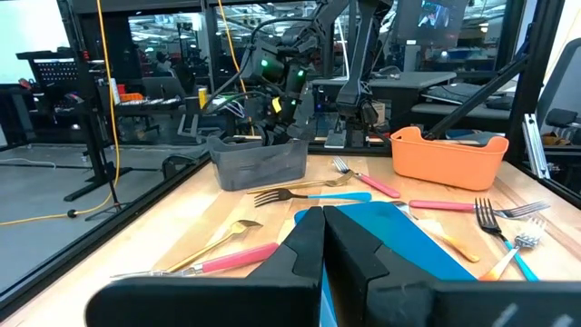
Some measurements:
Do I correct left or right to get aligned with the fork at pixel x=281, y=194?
left
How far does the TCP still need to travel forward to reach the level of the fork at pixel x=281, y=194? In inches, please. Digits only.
15
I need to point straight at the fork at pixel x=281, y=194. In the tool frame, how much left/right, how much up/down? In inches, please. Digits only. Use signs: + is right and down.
(-1, 7)
